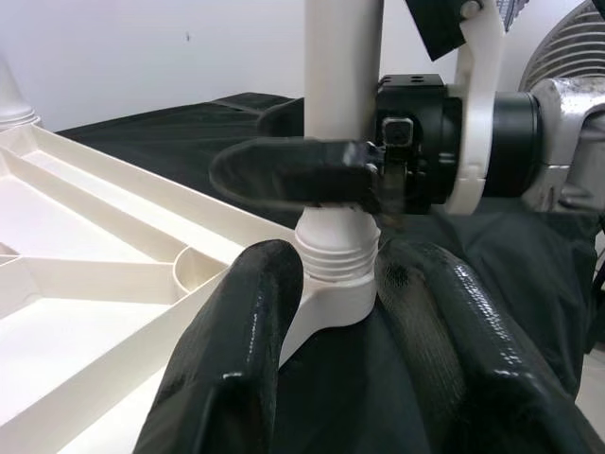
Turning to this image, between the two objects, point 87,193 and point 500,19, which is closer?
point 500,19

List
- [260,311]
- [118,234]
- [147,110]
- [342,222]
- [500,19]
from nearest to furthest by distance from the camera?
[260,311]
[500,19]
[342,222]
[118,234]
[147,110]

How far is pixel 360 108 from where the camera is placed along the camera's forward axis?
0.545 ft

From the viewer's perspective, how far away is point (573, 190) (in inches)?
6.16

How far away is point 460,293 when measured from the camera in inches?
2.61

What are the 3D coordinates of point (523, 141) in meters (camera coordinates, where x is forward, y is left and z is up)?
(0.153, -0.086, 0.034)

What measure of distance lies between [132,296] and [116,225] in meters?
0.084

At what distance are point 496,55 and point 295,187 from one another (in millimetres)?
87

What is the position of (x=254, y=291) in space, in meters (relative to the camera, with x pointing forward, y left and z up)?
(0.070, 0.009, -0.012)

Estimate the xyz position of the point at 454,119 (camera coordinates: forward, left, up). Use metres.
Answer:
(0.150, -0.058, 0.042)

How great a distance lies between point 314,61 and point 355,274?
0.359 ft

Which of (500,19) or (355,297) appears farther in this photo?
(355,297)

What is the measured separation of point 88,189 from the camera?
0.307m

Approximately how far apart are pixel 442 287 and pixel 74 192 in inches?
12.53

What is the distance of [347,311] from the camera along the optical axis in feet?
0.721

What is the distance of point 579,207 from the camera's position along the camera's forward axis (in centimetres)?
15.9

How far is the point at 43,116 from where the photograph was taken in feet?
1.553

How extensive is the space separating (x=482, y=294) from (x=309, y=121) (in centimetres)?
12.6

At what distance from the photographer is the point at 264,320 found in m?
0.065

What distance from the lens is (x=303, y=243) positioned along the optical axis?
208 mm

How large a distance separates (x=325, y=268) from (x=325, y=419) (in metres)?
0.073

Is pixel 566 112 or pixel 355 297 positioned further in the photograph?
pixel 355 297

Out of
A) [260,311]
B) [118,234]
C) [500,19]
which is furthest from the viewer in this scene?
[118,234]
